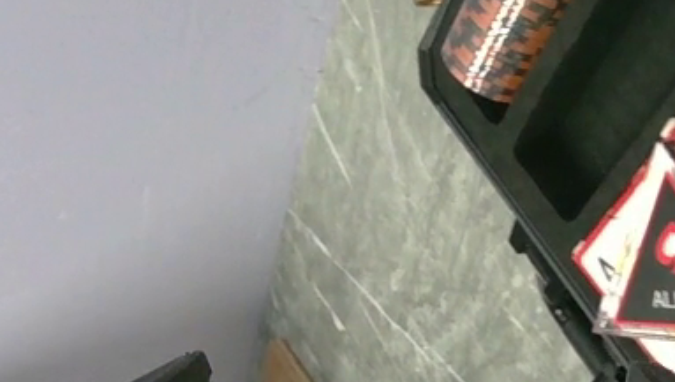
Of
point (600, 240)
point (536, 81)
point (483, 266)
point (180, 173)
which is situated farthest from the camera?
point (180, 173)

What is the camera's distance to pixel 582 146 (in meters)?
0.291

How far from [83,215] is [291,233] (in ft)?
0.492

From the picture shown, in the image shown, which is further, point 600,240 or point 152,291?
point 152,291

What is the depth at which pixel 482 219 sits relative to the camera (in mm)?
400

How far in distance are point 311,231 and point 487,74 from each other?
29.5cm

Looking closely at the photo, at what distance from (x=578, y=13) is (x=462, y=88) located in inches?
2.67

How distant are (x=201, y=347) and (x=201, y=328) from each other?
2.5 cm

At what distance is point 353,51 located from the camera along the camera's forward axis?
47.9cm

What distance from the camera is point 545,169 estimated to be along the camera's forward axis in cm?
29.4

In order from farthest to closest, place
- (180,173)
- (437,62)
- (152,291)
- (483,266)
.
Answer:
(152,291) > (180,173) > (483,266) > (437,62)

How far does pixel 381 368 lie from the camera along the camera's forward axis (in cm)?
51.1

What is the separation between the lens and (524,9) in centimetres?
26.8

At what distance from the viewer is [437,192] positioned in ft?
1.405

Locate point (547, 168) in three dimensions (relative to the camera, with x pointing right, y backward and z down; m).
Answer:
(0.082, -0.295, -0.009)

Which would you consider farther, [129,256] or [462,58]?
[129,256]

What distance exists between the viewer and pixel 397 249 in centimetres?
47.1

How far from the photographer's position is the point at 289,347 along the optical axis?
0.627 metres

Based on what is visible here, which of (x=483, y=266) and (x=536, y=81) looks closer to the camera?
(x=536, y=81)

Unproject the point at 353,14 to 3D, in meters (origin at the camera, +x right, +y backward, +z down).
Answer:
(0.011, -0.473, -0.104)

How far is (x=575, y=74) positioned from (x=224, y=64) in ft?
0.838

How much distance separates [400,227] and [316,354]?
0.172 m

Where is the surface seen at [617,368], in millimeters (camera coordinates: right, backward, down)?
(104, -269, 66)
